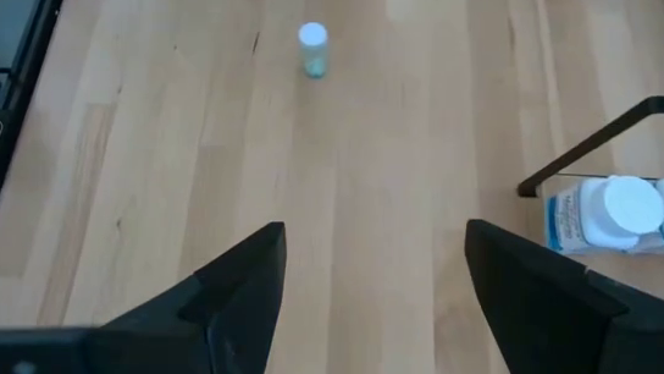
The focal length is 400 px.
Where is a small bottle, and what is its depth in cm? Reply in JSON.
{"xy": [606, 210], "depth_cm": 25.8}
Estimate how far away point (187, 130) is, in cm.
40.9
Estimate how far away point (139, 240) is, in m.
0.373
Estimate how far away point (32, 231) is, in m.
0.374
